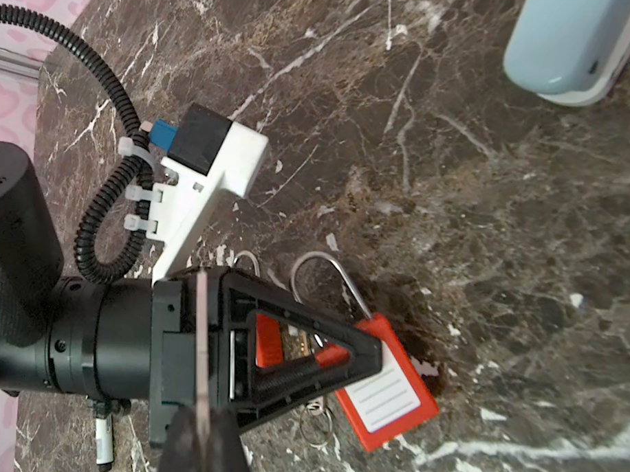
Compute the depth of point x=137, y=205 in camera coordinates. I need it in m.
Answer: 0.23m
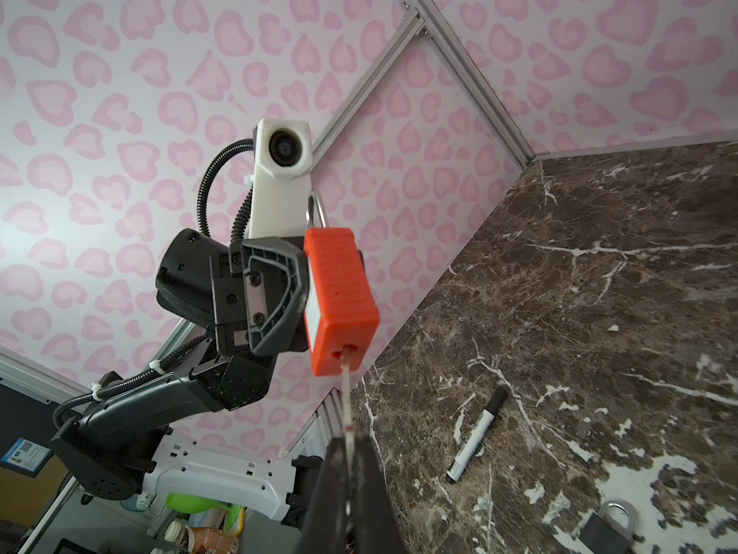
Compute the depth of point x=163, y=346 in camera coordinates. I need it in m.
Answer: 0.62m
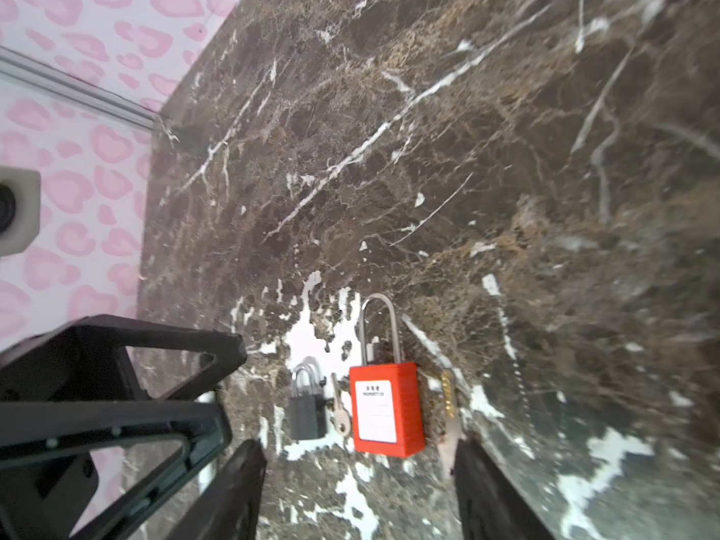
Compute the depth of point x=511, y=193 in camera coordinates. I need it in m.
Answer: 0.18m
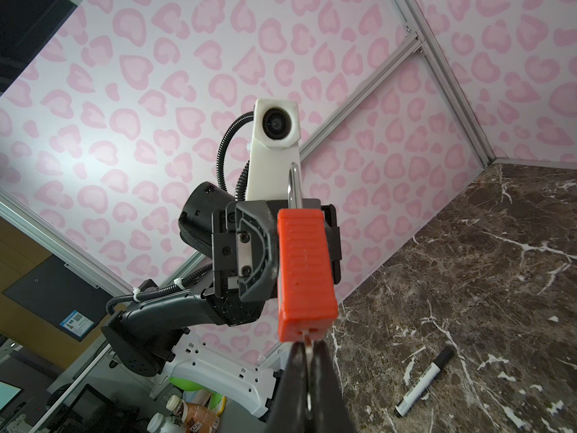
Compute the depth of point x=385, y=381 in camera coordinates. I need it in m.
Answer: 0.47m
